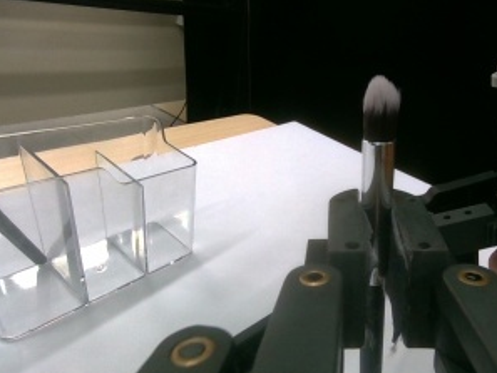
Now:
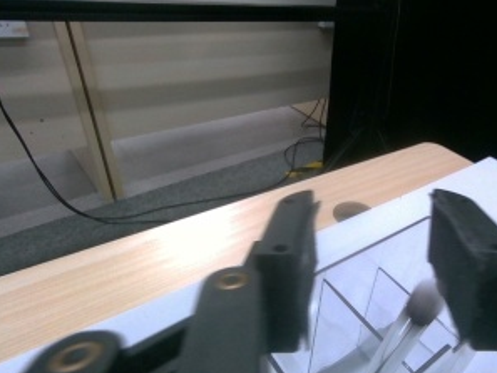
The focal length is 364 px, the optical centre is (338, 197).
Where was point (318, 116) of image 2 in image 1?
[184, 115]
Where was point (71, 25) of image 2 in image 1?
out of view
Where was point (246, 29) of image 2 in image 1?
[90, 20]
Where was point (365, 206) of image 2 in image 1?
hidden
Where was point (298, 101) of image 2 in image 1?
[162, 100]
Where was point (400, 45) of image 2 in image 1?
[255, 44]
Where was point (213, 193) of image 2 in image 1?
hidden
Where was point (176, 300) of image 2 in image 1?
out of view
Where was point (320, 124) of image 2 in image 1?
hidden
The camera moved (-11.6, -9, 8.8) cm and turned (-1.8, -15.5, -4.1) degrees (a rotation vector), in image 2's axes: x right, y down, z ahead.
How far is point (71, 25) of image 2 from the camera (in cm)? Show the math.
In image 1: out of view, so can't triangulate
Estimated depth ≈ 97.8 cm
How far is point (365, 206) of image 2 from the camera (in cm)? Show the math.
In image 1: hidden, so can't triangulate
Estimated depth ≈ 42.4 cm
